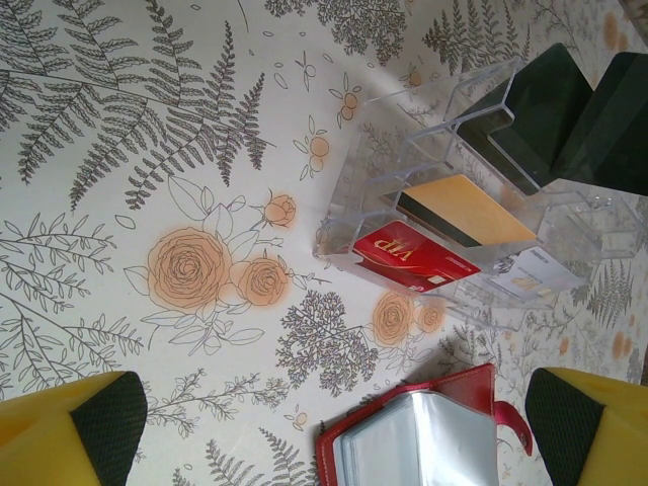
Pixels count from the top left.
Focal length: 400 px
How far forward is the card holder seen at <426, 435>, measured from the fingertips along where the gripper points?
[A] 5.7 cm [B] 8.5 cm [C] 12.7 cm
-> [C]
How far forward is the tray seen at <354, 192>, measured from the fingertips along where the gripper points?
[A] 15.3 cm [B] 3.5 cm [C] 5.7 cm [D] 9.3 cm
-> [A]
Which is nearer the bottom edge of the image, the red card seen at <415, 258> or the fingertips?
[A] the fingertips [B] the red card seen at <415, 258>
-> [A]
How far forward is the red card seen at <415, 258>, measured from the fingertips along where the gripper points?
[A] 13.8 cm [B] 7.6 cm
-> [A]
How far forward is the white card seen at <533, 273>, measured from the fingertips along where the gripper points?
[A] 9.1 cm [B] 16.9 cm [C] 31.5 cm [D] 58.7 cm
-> [B]
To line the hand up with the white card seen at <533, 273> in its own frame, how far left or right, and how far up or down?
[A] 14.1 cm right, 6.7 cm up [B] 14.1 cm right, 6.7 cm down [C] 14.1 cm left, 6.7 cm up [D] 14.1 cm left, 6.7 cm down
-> [B]
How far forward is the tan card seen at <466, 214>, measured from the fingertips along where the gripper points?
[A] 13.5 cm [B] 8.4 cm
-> [A]
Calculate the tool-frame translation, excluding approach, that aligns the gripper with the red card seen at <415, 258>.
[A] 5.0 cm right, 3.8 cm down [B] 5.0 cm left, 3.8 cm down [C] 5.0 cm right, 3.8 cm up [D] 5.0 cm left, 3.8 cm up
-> [A]
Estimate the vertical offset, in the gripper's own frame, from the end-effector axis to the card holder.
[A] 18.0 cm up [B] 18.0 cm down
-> [B]
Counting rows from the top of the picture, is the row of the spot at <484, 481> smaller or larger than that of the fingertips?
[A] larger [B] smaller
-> [A]
